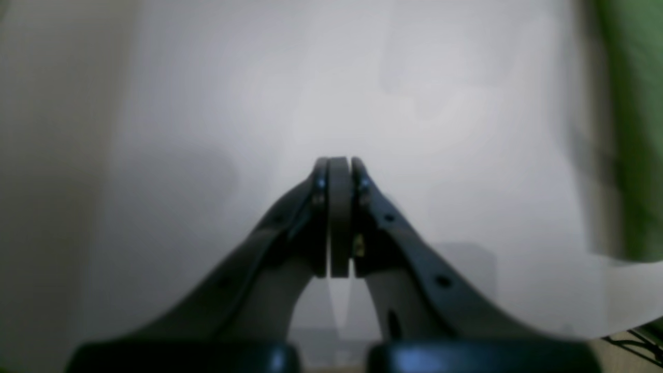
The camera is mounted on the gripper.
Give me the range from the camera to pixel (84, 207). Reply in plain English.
The camera sees pixel (84, 207) at a depth of 18.5 cm.

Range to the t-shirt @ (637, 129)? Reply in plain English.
Looking through the camera, the t-shirt @ (637, 129) is about 16.6 cm away.

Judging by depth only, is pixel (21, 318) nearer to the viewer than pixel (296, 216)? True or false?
false

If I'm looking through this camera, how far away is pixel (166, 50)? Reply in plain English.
The range from the camera to pixel (166, 50) is 17.3 cm.

